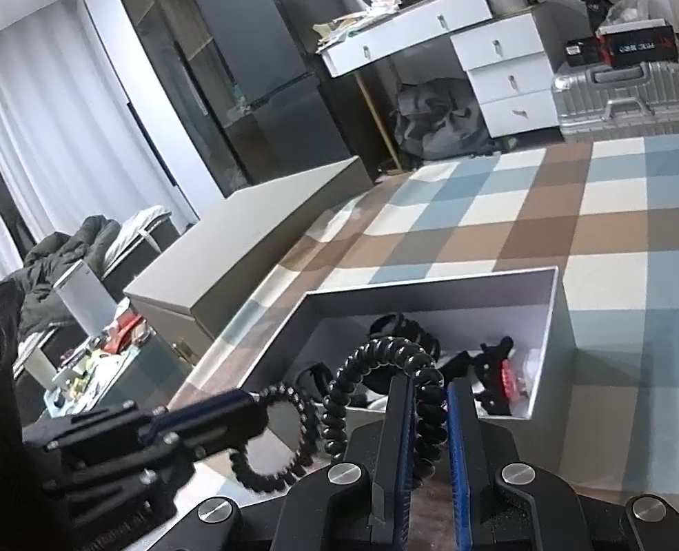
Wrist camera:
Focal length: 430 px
### Depth estimate for pixel <547, 87>, please. Measure in feet. Number only.
4

### Can you see whether pixel <529, 526> or pixel <644, 115> is farther from the camera?
pixel <644, 115>

### Distance of pixel <388, 128> from the lens, in feet? Number only.
7

